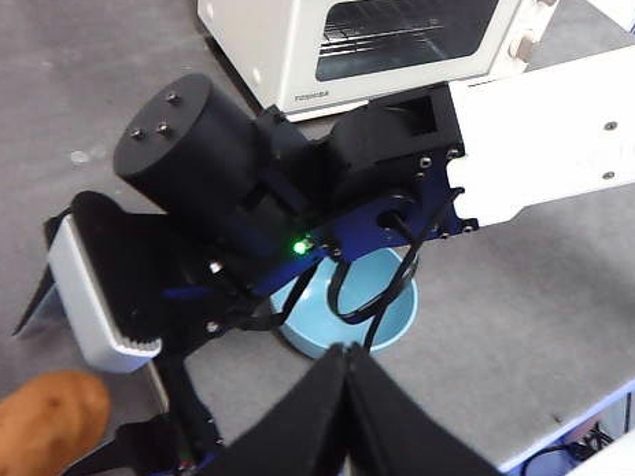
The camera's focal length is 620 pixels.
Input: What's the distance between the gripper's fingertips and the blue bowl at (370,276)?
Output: about 0.410 metres
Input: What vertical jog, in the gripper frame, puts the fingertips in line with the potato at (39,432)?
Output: down 0.166 metres
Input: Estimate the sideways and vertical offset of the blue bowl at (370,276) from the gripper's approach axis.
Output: right 0.022 metres and down 0.146 metres
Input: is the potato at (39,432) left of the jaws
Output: yep
